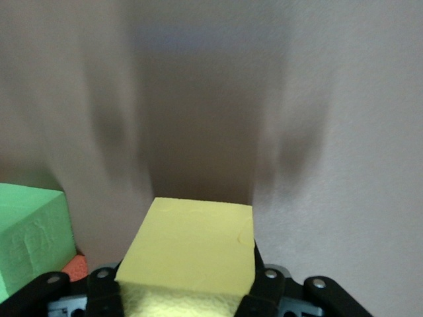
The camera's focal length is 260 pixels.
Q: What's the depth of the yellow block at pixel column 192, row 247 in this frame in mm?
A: Looks like 120 millimetres.
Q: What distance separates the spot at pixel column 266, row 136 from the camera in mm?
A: The camera is 153 millimetres from the spot at pixel column 266, row 136.
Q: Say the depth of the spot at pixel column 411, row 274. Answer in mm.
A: Around 167 millimetres.
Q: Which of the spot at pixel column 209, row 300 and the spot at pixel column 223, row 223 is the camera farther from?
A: I'd go with the spot at pixel column 223, row 223.
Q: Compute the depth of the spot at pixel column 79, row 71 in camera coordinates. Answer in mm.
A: Looks like 160 millimetres.
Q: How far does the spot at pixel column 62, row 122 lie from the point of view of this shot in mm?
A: The spot at pixel column 62, row 122 sits about 174 millimetres away.
